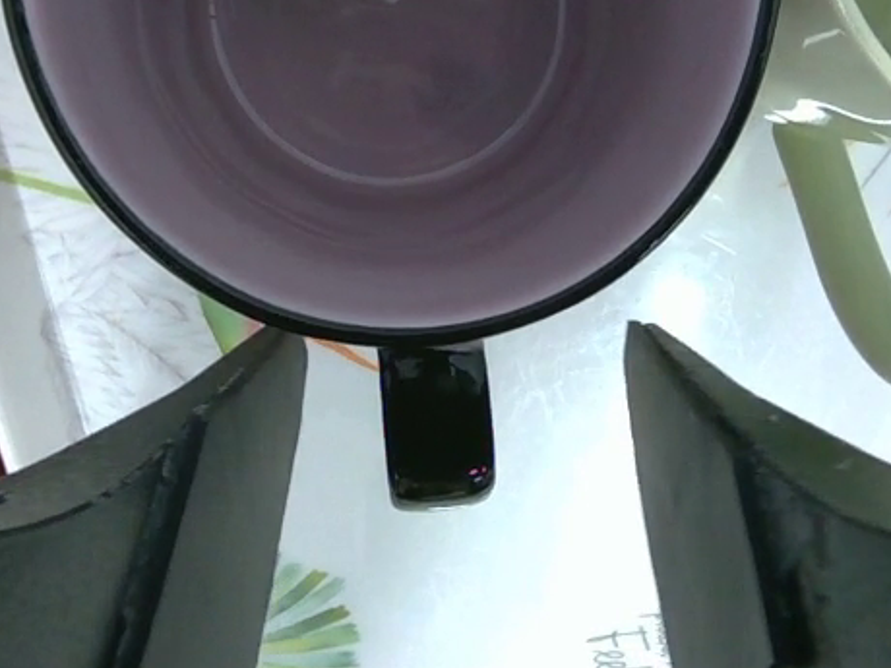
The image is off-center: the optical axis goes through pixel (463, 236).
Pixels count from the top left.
Compute the offset of the handle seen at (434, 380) from the fingertips (where they meet when closed) in the camera frame, x right, y up, z forward, in cm.

(-0.5, -0.3, -1.6)

